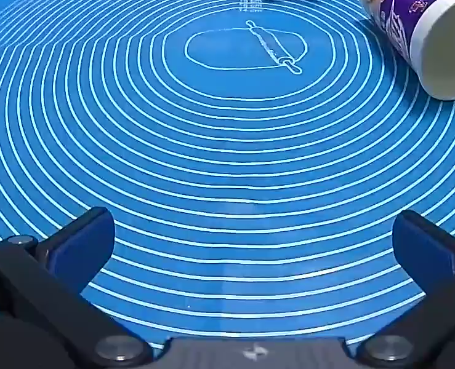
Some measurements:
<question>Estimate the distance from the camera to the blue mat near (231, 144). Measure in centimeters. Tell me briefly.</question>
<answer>About 27.6cm from the camera.</answer>
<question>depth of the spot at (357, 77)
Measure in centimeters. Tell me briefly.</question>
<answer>The depth is 31.5cm.</answer>
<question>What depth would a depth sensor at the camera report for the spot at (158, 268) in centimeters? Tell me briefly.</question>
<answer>I'd say 22.2cm.</answer>
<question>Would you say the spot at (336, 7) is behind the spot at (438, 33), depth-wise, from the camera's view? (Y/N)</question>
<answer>Y</answer>
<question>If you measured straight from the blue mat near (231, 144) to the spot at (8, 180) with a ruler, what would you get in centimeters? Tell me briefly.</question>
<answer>~14.0cm</answer>
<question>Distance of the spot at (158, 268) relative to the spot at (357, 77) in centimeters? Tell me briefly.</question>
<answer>Roughly 19.6cm.</answer>
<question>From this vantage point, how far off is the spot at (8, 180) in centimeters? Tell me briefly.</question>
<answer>The spot at (8, 180) sits about 26.0cm away.</answer>
